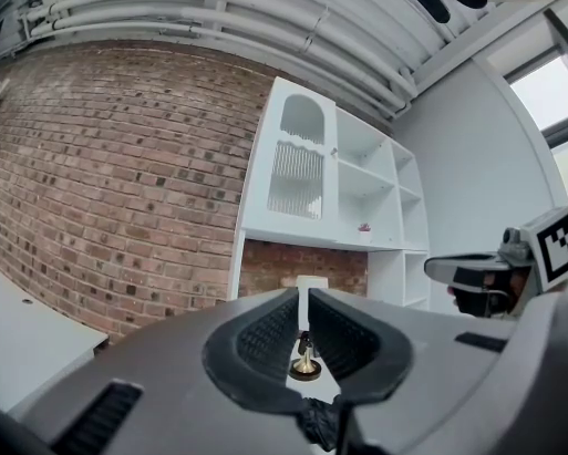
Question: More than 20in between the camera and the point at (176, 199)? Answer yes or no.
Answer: yes

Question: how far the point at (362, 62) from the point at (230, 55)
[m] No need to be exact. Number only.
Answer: 1.13

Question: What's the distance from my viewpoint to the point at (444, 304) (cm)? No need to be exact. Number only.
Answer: 83

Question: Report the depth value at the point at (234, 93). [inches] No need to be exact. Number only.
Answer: 32

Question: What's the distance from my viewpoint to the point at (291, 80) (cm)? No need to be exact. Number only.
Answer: 99

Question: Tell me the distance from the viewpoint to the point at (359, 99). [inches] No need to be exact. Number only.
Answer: 44

